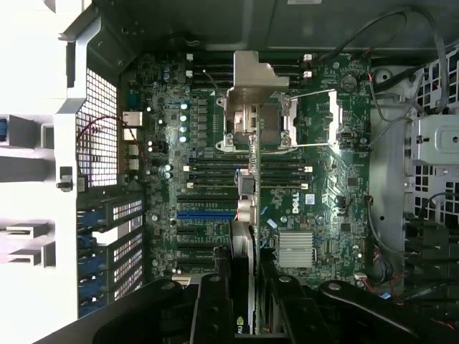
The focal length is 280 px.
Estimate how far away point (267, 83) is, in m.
0.115
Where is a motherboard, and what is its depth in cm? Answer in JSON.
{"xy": [188, 153], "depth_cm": 35.9}
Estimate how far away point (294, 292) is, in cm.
10.0
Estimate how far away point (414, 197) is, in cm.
36.2
